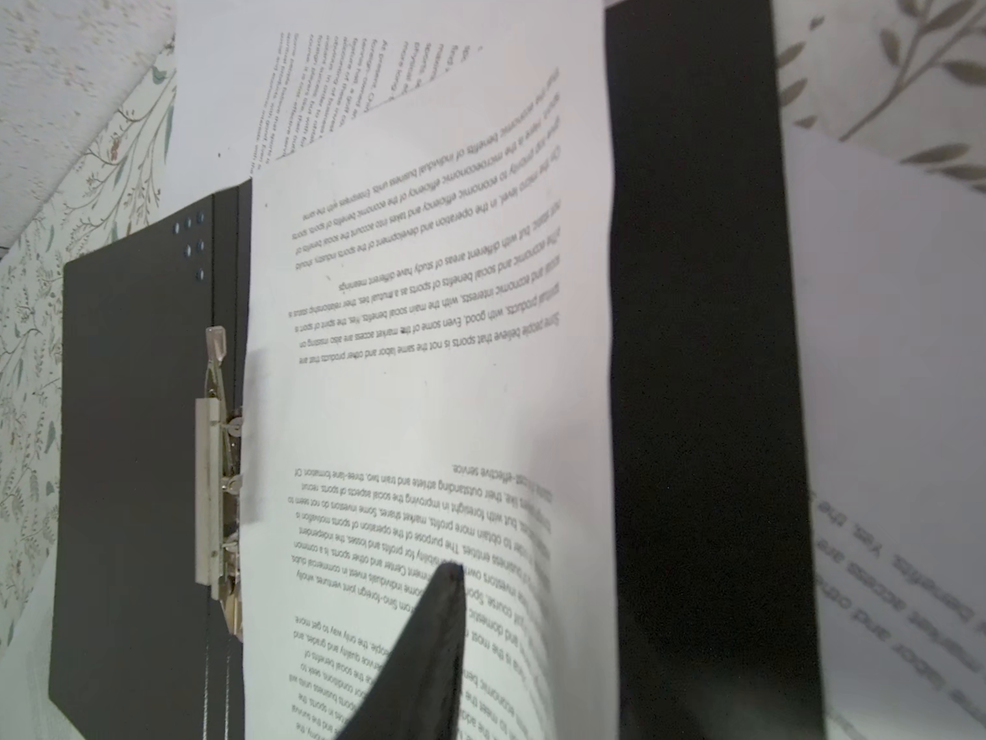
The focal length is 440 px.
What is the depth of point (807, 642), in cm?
9.1
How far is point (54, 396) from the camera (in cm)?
36.4
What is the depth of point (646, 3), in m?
0.117
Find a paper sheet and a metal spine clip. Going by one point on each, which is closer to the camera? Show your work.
Paper sheet: pixel (973, 325), depth ≈ 8.2 cm
Metal spine clip: pixel (219, 425), depth ≈ 17.9 cm
Comparison: 8.2 < 17.9
Closer to the camera: paper sheet
